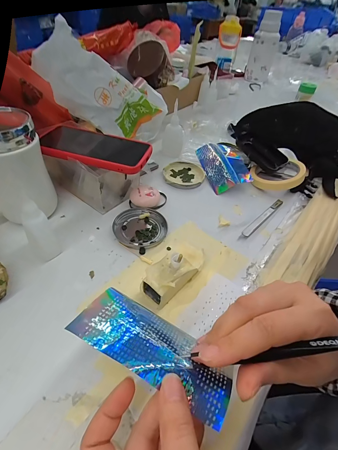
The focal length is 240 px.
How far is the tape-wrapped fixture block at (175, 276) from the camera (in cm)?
29.1
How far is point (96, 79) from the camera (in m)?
0.416
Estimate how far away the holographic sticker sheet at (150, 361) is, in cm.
18.0
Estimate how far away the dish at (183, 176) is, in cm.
47.3
